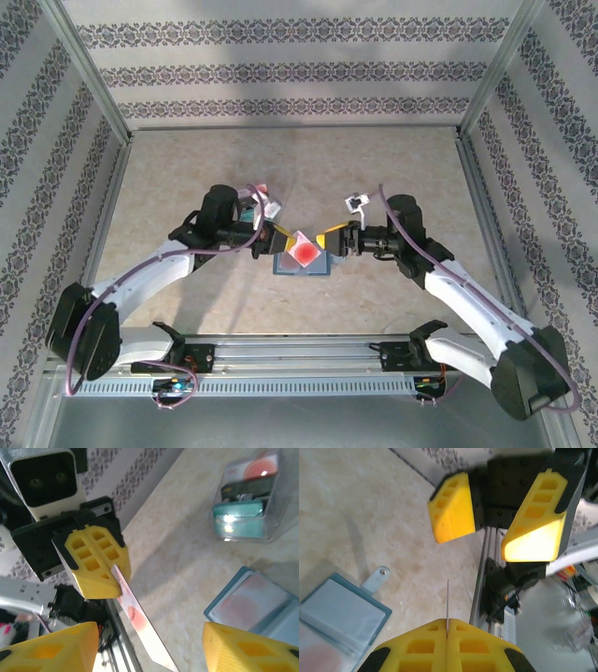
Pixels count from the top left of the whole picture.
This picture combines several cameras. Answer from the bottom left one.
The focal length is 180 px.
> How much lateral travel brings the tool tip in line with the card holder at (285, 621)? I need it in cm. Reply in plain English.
Close to 16.5 cm to the right.
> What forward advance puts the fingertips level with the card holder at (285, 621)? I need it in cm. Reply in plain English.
The card holder at (285, 621) is 9.8 cm ahead.
